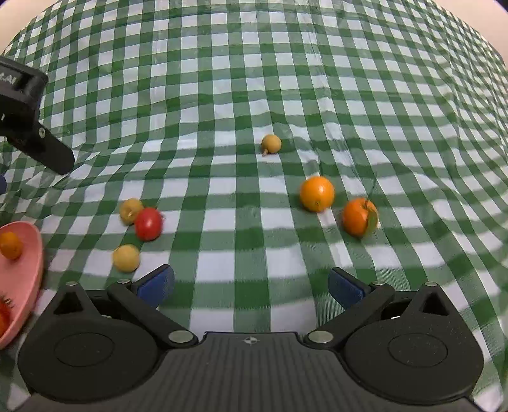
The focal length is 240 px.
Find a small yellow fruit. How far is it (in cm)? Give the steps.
Location: (271, 143)
Edges: (260, 145), (281, 143)
Size in the image = sqrt((281 - 260)**2 + (145 - 143)**2) = 21 px
Physical size ~ 3.0 cm
Depth = focal length * physical size / size in the image = 240 * 3.0 / 21 = 34.3 cm
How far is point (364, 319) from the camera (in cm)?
6.3
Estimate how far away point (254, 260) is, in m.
0.198
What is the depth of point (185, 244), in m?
0.214
